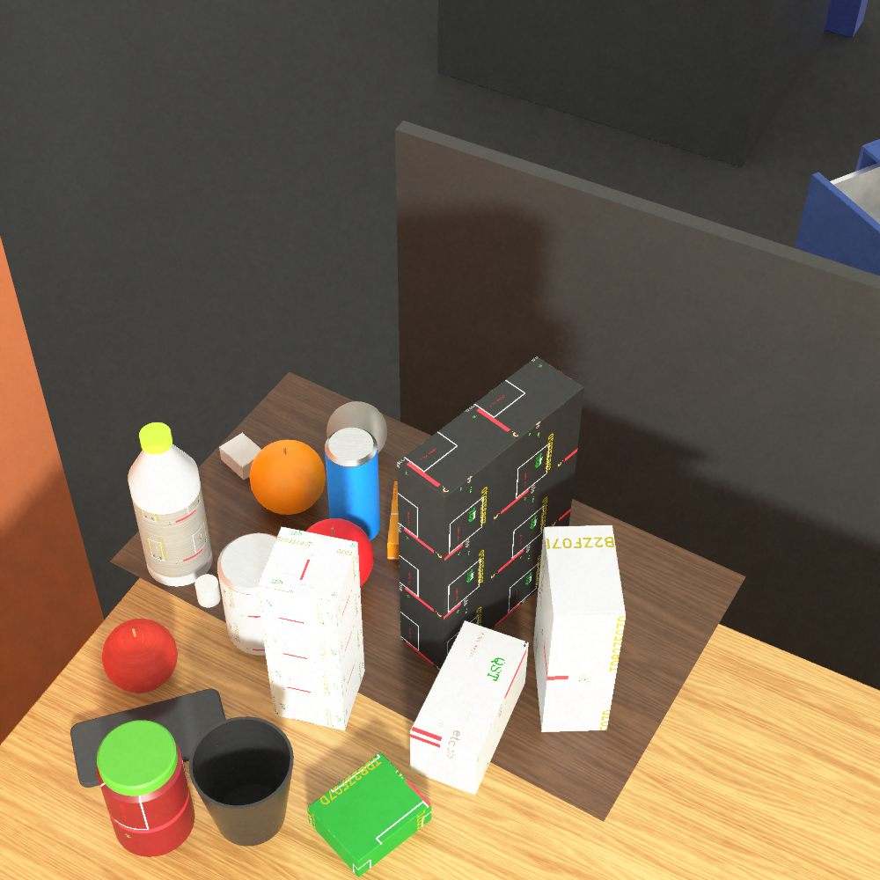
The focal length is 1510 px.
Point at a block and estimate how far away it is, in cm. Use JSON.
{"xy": [239, 454], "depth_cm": 165.0}
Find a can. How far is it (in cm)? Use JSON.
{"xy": [354, 479], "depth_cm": 151.0}
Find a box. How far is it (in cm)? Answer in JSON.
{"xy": [370, 814], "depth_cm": 135.1}
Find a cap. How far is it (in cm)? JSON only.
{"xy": [208, 590], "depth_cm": 152.1}
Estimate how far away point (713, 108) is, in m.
3.175
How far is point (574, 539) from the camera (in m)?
1.361
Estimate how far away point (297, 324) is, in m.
2.907
